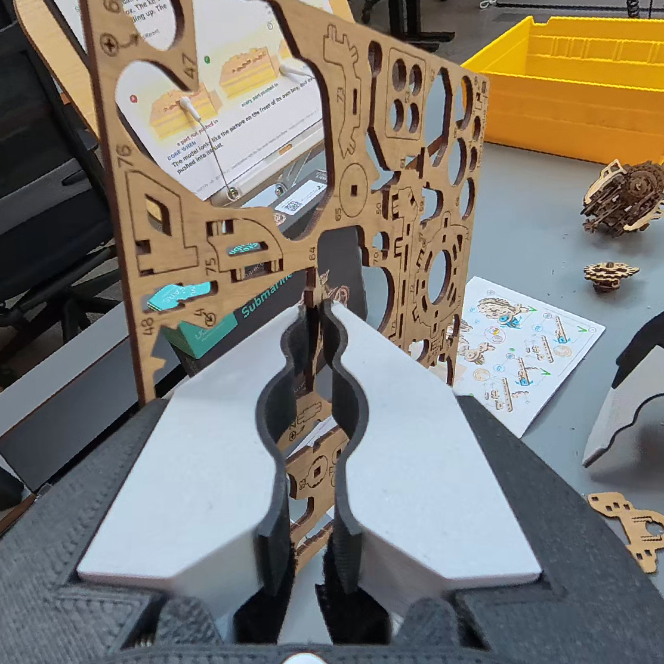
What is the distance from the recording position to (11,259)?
1.244 m

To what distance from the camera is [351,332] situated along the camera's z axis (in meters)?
0.116

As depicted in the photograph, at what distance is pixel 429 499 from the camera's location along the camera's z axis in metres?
0.074

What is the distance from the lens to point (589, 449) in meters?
0.358

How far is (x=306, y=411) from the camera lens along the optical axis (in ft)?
0.480

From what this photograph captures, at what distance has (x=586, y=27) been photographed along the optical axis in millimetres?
742

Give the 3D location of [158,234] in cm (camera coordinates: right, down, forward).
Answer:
(-3.4, -1.8, 9.2)

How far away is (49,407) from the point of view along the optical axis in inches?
20.04

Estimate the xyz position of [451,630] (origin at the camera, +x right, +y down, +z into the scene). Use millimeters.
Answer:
(14, 36, 57)

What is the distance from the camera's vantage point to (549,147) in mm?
683

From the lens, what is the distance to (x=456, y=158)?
65.0 centimetres

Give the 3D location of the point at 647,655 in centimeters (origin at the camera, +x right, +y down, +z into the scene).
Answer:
(3.6, 3.8, 5.5)
